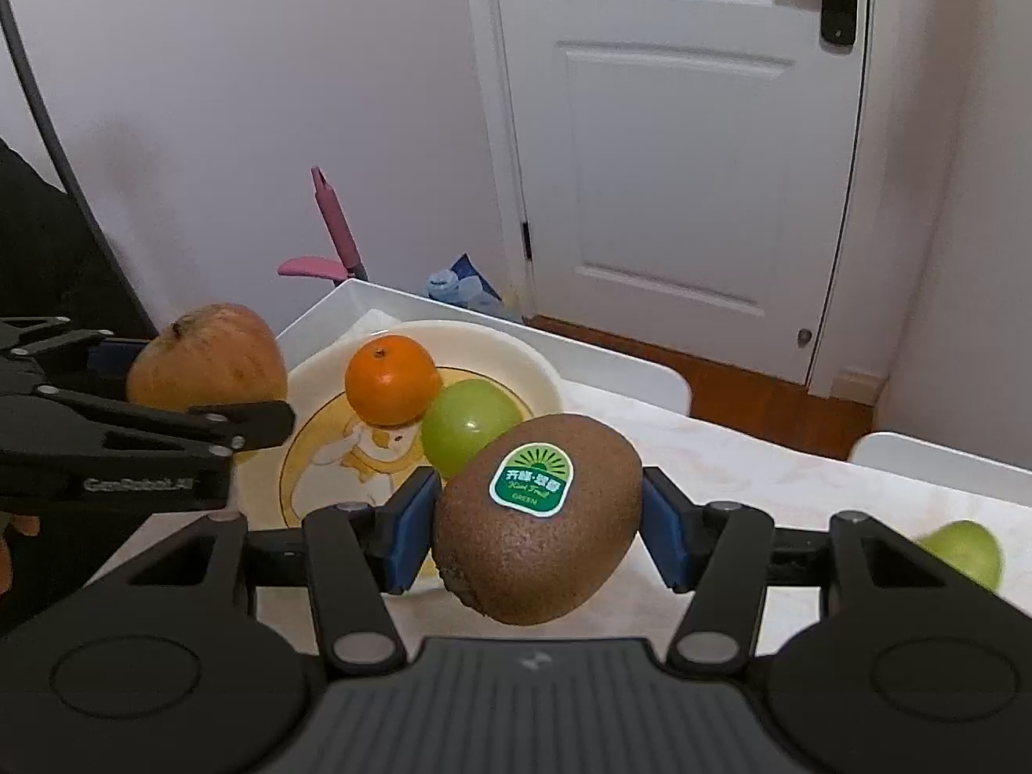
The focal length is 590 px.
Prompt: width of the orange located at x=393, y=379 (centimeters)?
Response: Around 5.8 centimetres.

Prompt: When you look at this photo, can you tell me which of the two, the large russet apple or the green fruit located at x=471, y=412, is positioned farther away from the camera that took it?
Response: The green fruit.

